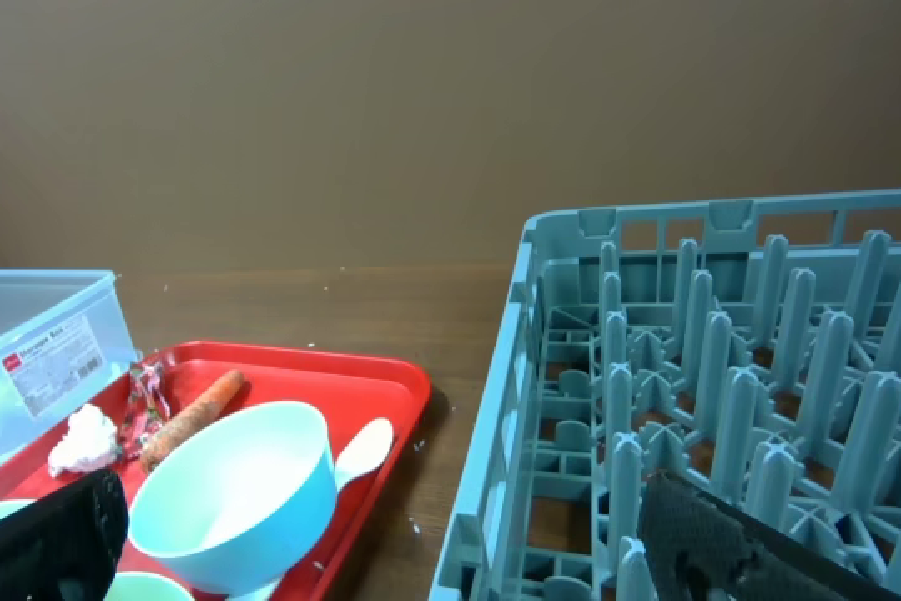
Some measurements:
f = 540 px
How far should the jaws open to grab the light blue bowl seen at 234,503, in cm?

10.7 centimeters

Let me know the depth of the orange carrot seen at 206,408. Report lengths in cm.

41.6 centimeters

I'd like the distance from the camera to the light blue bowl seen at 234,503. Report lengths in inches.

13.5 inches

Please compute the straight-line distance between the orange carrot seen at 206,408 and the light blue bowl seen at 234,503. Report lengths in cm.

9.5 centimeters

